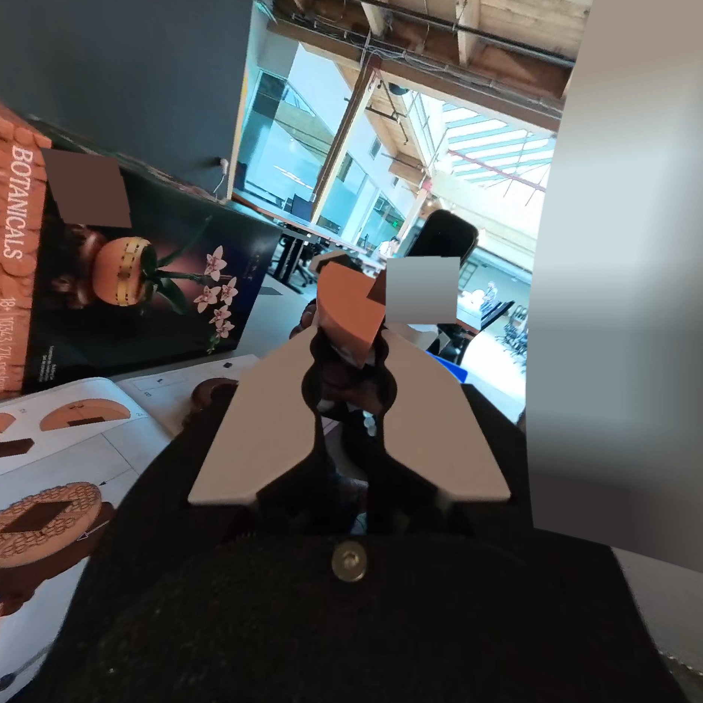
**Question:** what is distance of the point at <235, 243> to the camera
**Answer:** 33.5 cm

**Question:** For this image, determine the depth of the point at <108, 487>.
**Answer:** 20.5 cm

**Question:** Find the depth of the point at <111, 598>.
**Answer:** 4.9 cm

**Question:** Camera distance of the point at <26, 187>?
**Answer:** 17.8 cm

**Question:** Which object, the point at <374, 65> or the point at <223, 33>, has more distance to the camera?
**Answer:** the point at <374, 65>

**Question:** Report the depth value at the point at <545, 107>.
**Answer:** 322.0 cm

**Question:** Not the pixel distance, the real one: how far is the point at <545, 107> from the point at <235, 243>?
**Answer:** 439.0 cm

